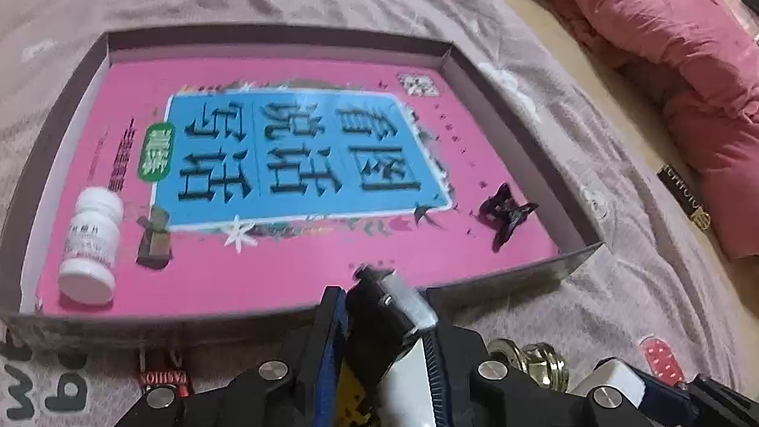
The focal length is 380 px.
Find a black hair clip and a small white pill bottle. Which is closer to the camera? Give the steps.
Black hair clip: pixel (503, 213), depth: about 22.0 cm
Small white pill bottle: pixel (85, 276), depth: about 11.0 cm
Comparison: 11.0 < 22.0
Answer: small white pill bottle
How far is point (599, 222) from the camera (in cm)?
28.0
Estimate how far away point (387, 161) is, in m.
0.236
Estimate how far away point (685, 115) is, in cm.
46.1
